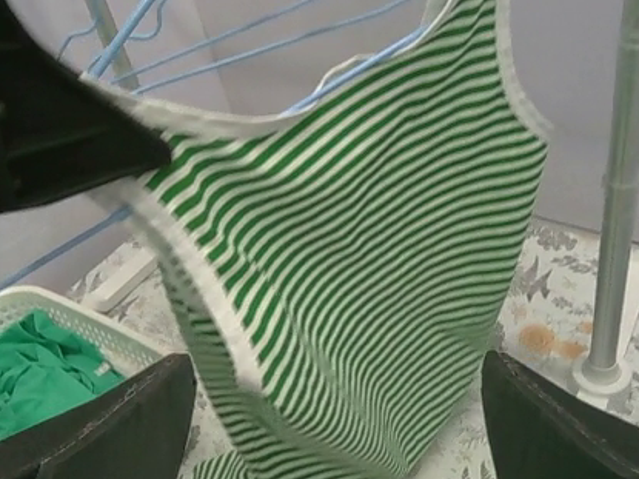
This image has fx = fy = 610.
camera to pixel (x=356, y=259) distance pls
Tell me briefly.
About 388 millimeters.
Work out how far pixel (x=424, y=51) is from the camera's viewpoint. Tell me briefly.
It's about 352 millimeters away.
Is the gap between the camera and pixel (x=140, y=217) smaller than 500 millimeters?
Yes.
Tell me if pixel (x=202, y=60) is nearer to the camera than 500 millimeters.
No.
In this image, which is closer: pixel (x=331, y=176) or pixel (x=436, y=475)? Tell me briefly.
Pixel (x=331, y=176) is closer to the camera.
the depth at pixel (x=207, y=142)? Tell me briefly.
Roughly 304 millimeters from the viewpoint.
